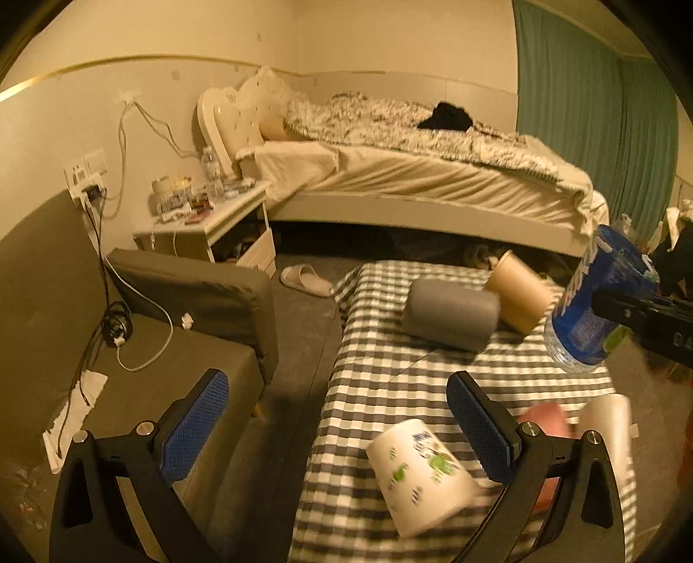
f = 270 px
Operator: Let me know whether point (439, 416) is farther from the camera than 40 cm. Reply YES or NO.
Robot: NO.
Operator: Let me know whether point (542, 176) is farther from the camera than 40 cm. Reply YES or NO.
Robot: YES.
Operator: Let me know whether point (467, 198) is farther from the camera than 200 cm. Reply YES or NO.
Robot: NO.
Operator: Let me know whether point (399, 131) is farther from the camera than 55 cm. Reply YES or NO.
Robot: YES.
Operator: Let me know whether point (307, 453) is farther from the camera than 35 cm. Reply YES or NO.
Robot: YES.
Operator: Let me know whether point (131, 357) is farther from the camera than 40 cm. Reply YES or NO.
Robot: YES.
